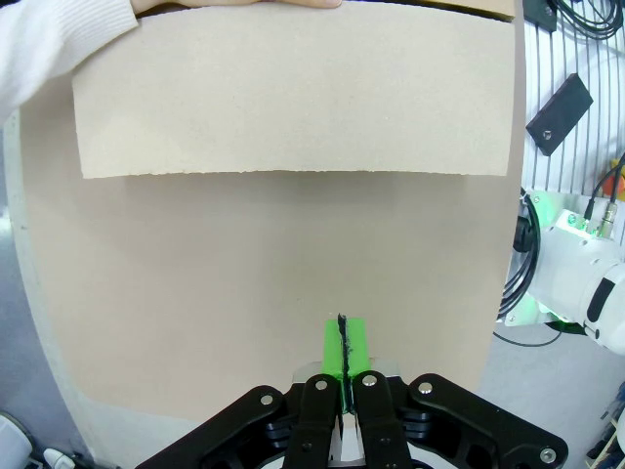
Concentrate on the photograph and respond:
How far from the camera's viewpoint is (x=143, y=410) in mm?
437

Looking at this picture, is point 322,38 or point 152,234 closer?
point 322,38

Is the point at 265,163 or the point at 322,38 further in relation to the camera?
the point at 265,163

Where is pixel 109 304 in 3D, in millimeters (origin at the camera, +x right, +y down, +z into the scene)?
(-248, 82, 384)

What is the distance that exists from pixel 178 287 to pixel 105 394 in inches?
9.65

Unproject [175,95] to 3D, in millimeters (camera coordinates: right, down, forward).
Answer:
(-94, -100, 221)

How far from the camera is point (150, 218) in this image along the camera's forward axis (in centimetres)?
35.2

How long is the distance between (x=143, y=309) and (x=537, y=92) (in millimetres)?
644

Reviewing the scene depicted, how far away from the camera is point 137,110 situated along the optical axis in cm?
22.4

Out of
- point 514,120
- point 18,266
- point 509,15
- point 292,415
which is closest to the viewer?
point 292,415

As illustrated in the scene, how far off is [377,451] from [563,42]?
64.8cm

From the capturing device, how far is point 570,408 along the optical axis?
1.07 metres

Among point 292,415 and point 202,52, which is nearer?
point 292,415

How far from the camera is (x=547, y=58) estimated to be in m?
0.42

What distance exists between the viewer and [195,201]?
13.65 inches

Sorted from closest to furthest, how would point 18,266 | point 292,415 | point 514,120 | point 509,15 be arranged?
point 292,415
point 509,15
point 514,120
point 18,266

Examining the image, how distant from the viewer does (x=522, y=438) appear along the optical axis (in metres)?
0.07

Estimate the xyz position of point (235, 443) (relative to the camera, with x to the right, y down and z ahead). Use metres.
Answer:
(-0.021, 0.059, 0.089)

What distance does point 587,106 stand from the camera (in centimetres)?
42.5

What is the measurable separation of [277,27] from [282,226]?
19.7 centimetres

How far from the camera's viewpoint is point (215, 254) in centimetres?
36.3

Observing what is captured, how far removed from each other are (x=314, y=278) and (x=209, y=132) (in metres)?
0.20

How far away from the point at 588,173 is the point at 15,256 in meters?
1.98
